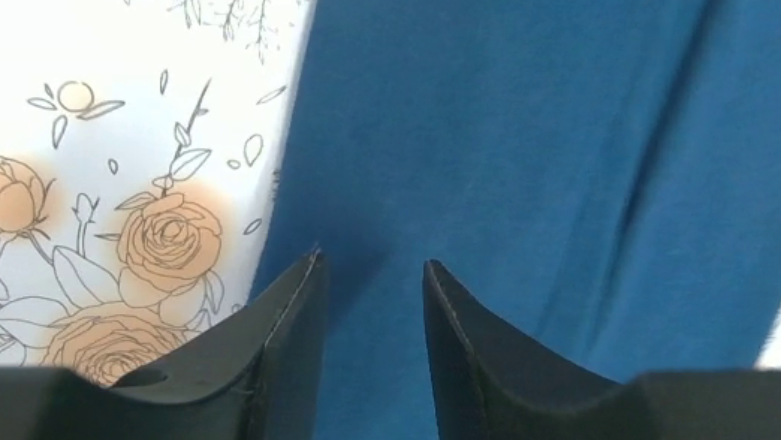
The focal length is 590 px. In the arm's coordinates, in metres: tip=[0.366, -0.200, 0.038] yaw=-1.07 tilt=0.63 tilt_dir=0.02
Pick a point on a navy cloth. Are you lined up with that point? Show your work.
Navy cloth: at (582, 92)
Where the gripper would land if it went straight down: (344, 234)
Error right in the picture ≈ 0.073 m
Error up in the picture ≈ 0.038 m
Picture right, in the arm's axes = (cos(yaw), sin(yaw)) = (cos(-1.07), sin(-1.07)) = (0.480, -0.877)
Picture up, in the arm's axes = (-sin(yaw), cos(yaw)) = (0.877, 0.480)
Move = error right · picture right + error up · picture up = 0.073 · (0.480, -0.877) + 0.038 · (0.877, 0.480) = (0.068, -0.046) m
New position = tip + move = (0.366, -0.200) + (0.068, -0.046) = (0.434, -0.246) m
Length of the move = √(0.068² + (-0.046)²) = 0.082 m
Lined up (within 0.02 m)? 0.082 ≥ 0.02, so no
